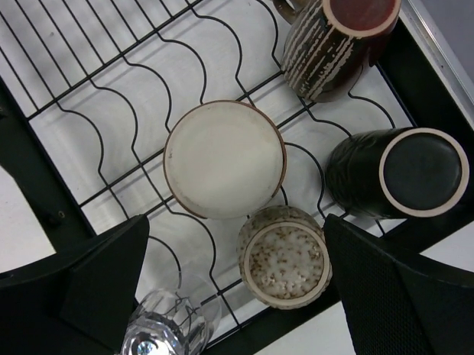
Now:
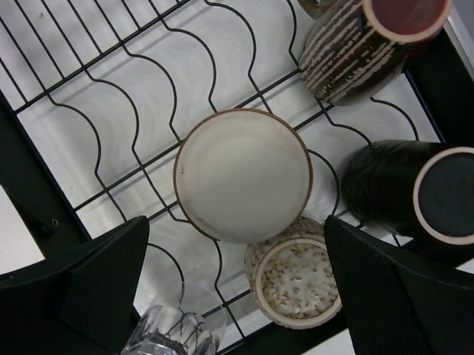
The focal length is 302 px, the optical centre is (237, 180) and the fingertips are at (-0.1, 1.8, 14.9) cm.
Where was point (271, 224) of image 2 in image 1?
[250, 200]
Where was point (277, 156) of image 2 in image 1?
[253, 139]
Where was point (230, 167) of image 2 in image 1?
[212, 150]
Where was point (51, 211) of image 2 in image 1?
[59, 206]
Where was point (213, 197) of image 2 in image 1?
[198, 177]
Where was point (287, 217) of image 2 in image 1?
[264, 195]
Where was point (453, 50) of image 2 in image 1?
[416, 46]
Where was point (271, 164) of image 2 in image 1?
[248, 147]
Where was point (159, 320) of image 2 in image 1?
[157, 302]
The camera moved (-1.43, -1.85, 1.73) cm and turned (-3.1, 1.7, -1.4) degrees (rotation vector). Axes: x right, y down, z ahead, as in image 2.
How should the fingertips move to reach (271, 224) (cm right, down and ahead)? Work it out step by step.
Match in image 1: (250, 200)
Lens distortion: small
With the camera's turn undone = (250, 200) rotated by (3.1, -1.7, 1.4) degrees = (241, 184)
Shift in y = 184 − 224 = -40 px
Pixels from centre = 184 − 180 = 4 px
Depth = (focal length × move down − pixels from centre × move ahead) / shift = (302 × (-1.85) − 4 × 1.73) / (-40) = (-558.7 − 6.92) / (-40) = -565.62 / (-40) = 14.1 cm
Right of the camera = (x − centre x) × depth / focal length = (271 − 237) × 14.1 / 302 = 1.6 cm
Down from the camera = (y − centre y) × depth / focal length = (224 − 180) × 14.1 / 302 = 2.1 cm
From the fingertips = (right, down, depth) − fingertips = (1.6, 2.1, 14.1) − (-0.1, 1.8, 14.9) = (1.7, 0.3, -0.8) cm
Is that point where the fingertips would close? yes
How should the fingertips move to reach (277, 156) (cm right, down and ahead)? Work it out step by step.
Match in image 1: (253, 139)
Lens distortion: small
With the camera's turn undone = (253, 139) rotated by (3.1, -1.7, 1.4) degrees = (245, 123)
Shift in y = 123 − 156 = -33 px
Pixels from centre = 123 − 180 = -57 px
Depth = (focal length × move down − pixels from centre × move ahead) / shift = (302 × (-1.85) − (-57) × 1.73) / (-33) = (-558.7 − (-98.61)) / (-33) = -460.09 / (-33) = 13.9 cm
Right of the camera = (x − centre x) × depth / focal length = (277 − 237) × 13.9 / 302 = 1.8 cm
Down from the camera = (y − centre y) × depth / focal length = (156 − 180) × 13.9 / 302 = -1.1 cm
From the fingertips = (right, down, depth) − fingertips = (1.8, -1.1, 13.9) − (-0.1, 1.8, 14.9) = (1.9, -2.9, -1.0) cm
Is that point where the fingertips would close? no
